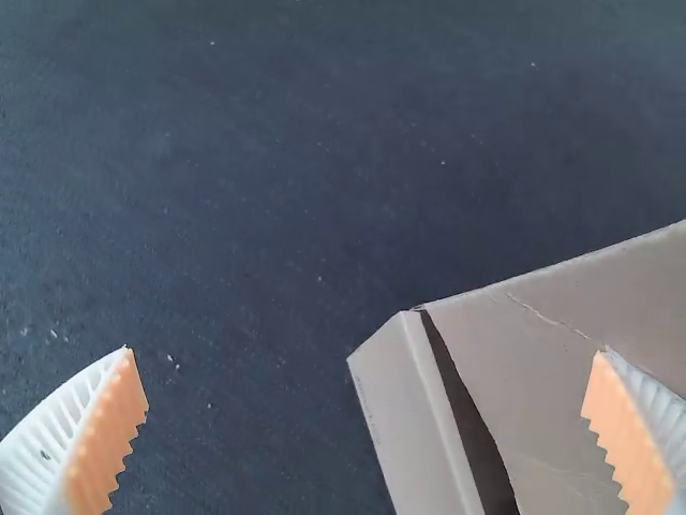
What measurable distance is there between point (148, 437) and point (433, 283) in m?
0.150

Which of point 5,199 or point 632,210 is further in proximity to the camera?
point 632,210

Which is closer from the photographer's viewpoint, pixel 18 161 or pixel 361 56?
pixel 18 161

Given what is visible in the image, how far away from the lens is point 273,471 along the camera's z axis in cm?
23.6

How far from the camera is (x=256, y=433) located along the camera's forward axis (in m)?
0.240

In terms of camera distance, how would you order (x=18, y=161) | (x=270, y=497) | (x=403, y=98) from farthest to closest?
(x=403, y=98) → (x=18, y=161) → (x=270, y=497)

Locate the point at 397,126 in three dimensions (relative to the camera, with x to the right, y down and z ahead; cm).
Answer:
(1.5, -7.5, 30.7)

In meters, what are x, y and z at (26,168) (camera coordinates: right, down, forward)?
(-0.181, -0.052, 0.258)

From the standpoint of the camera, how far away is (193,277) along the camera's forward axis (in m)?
0.258

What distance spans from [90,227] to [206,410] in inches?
4.09

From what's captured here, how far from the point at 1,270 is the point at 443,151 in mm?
239

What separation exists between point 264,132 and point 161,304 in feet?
0.334

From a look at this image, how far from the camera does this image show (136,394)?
0.123 m

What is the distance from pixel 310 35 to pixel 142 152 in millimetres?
120

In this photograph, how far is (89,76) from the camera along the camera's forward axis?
0.283 m

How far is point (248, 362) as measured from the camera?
9.83 inches

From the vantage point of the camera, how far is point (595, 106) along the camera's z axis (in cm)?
34.5

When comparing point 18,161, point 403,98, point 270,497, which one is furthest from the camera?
point 403,98

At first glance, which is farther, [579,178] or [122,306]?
[579,178]

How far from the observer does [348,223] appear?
0.281m

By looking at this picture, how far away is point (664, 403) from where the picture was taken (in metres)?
0.103

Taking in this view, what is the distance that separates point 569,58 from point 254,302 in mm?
262

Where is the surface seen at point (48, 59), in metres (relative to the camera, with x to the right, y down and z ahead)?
(-0.193, -0.125, 0.283)
